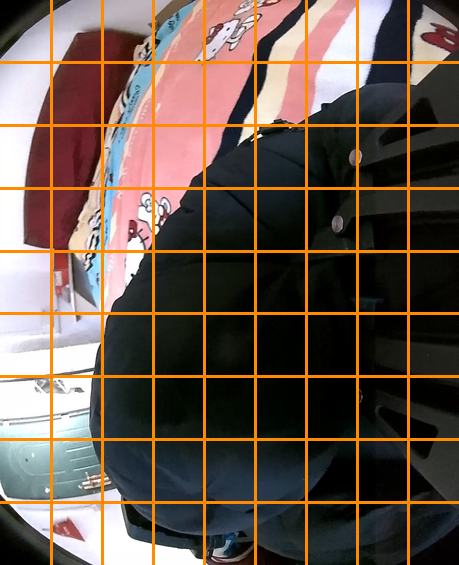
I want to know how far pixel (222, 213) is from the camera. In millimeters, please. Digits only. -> 115
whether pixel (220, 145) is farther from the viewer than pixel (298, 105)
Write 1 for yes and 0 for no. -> 1
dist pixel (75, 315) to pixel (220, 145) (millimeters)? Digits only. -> 1342
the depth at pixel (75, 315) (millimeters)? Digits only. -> 1050
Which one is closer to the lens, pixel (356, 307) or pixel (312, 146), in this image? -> pixel (356, 307)
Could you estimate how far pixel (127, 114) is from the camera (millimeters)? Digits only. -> 617
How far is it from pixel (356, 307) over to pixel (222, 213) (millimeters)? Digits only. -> 82
